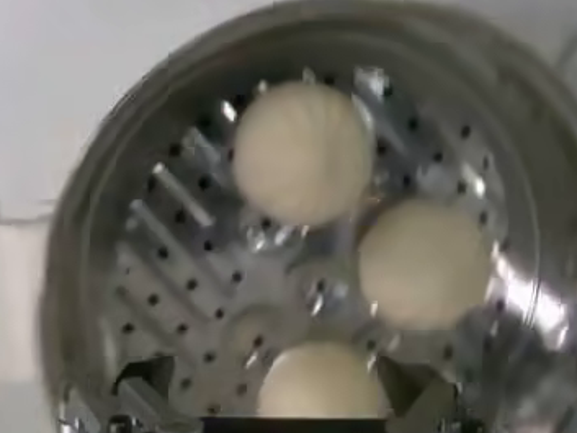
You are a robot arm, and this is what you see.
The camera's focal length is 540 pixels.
Need to know how much deeper the point at (x=342, y=306) is than the point at (x=13, y=306). Give it in cm.
Answer: 8.1 cm.
